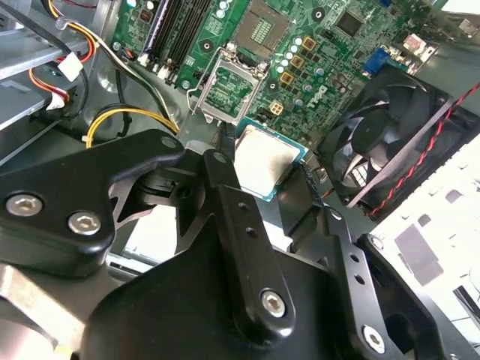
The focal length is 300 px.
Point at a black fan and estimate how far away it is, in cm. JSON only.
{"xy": [395, 104], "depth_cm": 21.9}
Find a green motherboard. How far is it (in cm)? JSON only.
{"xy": [316, 44], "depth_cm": 27.9}
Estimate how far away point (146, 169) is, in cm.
9.5
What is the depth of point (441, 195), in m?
0.18
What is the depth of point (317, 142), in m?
0.30
